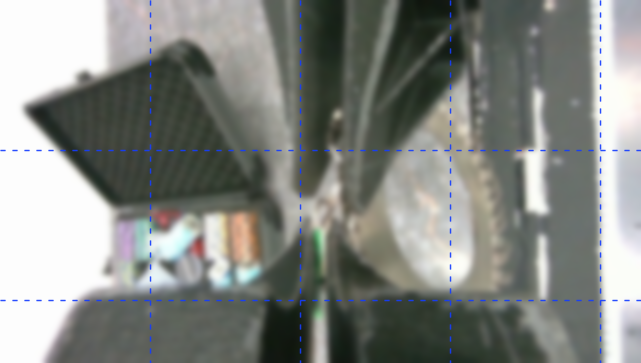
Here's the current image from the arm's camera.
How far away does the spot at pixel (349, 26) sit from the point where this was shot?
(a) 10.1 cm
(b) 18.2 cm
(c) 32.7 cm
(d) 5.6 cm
(a) 10.1 cm
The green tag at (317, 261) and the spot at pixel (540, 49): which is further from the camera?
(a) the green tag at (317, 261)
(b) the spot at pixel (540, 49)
(b) the spot at pixel (540, 49)
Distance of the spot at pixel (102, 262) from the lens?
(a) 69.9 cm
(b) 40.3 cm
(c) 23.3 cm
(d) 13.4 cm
(a) 69.9 cm
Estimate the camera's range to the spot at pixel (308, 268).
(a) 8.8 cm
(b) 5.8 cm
(a) 8.8 cm
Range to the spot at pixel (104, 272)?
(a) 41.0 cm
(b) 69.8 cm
(b) 69.8 cm
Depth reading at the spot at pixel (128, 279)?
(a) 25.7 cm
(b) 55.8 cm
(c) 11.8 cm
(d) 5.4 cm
(b) 55.8 cm
